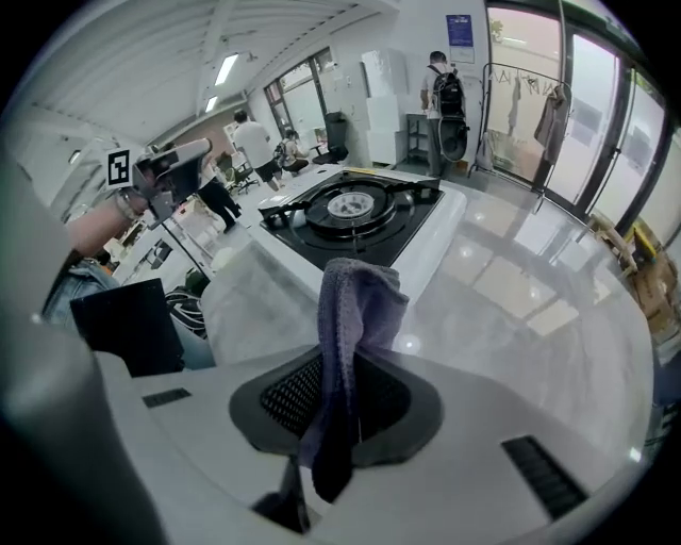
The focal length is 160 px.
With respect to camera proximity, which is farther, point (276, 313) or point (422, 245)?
point (276, 313)

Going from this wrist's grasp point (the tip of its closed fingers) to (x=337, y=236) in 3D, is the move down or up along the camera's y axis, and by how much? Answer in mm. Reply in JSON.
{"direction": "up", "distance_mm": 90}

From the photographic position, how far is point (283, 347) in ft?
0.639

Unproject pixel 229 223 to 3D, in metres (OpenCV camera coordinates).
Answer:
(-1.968, -0.791, 2.464)

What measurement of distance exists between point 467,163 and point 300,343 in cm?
280.8

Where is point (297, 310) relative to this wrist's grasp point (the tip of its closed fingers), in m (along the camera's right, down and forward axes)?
(-0.056, 0.008, 0.117)

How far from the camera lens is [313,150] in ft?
10.733

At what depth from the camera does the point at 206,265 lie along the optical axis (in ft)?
4.329

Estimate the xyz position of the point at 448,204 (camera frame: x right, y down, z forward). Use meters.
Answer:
(0.148, -0.087, 0.191)

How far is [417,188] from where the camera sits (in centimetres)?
21.1

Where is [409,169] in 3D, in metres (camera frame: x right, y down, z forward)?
(0.942, -1.360, 1.942)

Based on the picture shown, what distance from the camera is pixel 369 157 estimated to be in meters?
2.336

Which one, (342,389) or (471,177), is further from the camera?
(471,177)

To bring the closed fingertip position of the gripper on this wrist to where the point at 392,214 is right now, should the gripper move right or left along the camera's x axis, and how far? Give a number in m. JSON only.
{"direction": "right", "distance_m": 0.072}

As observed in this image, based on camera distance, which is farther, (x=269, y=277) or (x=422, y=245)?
(x=269, y=277)

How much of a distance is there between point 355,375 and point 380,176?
0.295 metres

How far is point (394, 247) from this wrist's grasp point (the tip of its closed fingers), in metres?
0.112

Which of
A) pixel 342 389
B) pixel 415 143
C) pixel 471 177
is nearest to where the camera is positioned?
pixel 342 389

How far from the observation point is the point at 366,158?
239.5 centimetres

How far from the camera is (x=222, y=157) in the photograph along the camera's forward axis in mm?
3078

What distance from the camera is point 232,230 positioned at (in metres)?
2.510

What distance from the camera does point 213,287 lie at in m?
0.293

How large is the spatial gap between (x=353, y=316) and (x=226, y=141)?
255.09 inches

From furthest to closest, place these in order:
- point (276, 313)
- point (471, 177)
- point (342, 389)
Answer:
1. point (471, 177)
2. point (276, 313)
3. point (342, 389)

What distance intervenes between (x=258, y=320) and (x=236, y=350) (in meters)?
0.057

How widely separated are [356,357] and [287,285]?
0.190 metres

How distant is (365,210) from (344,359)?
0.181 metres
